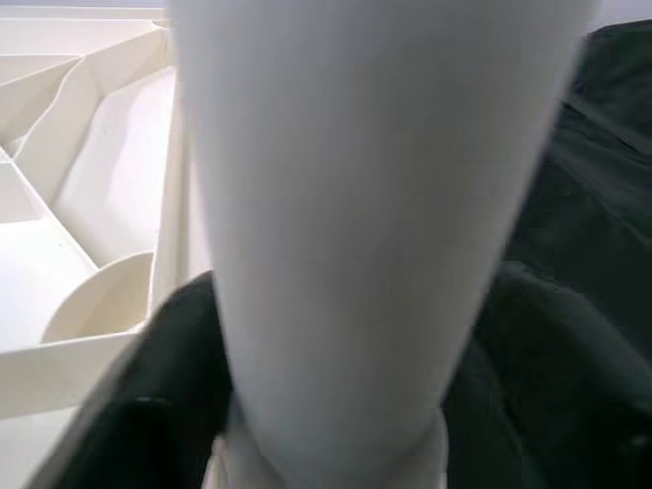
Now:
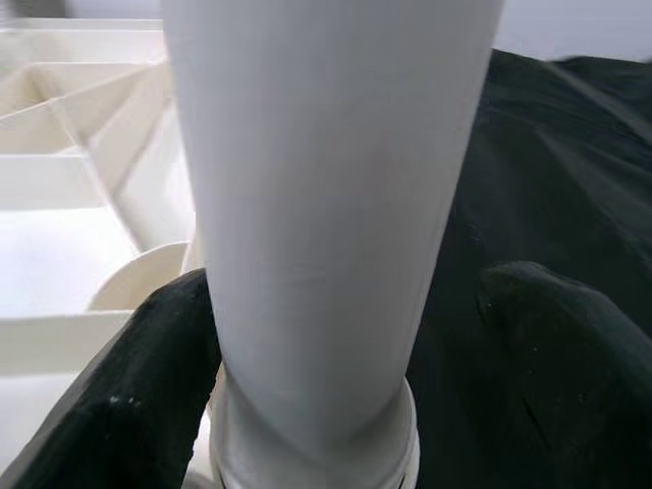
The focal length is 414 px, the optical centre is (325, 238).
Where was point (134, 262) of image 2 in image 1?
[94, 280]
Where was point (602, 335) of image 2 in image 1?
on the gripper
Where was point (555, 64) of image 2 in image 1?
hidden
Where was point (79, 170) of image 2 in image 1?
[4, 178]
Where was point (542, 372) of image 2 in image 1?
on the gripper
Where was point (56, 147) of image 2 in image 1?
out of view
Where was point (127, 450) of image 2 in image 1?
on the gripper
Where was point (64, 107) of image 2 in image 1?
out of view
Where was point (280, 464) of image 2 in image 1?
out of view
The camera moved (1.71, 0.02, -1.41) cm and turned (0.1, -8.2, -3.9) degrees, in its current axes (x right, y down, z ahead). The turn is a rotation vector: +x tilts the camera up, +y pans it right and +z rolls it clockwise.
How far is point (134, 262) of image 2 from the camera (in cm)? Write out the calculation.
Match in image 1: (94, 280)
Lens distortion: small
Corrected for the turn = (94, 280) rotated by (-0.1, 8.2, 3.9) degrees = (164, 265)
Disparity in x = 164 - 134 = 30 px
Pixels from centre = 164 - 325 = -161 px
Depth = (focal length * move right - pixels from centre * move ahead) / disparity = (414 * 1.71 - (-161) * (-1.41)) / 30 = (707.94 - 227.01) / 30 = 480.93 / 30 = 16.0 cm
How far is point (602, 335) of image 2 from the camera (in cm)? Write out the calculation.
Match in image 1: it moves with the camera, so can't triangulate
Depth: about 6.3 cm
